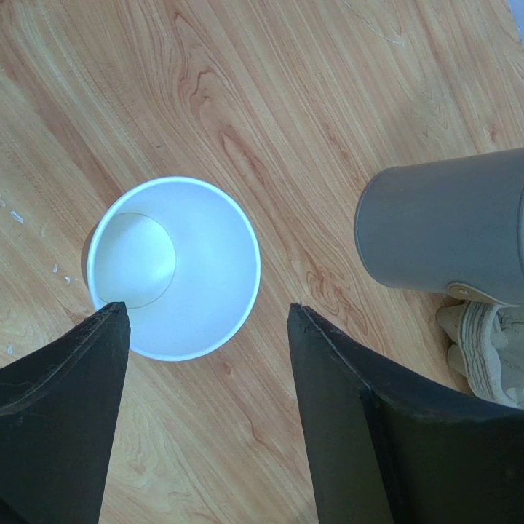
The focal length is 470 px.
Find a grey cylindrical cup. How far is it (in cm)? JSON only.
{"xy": [461, 215], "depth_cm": 30.2}
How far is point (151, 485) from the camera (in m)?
0.32
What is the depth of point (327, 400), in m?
0.10
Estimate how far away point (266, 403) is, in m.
0.36
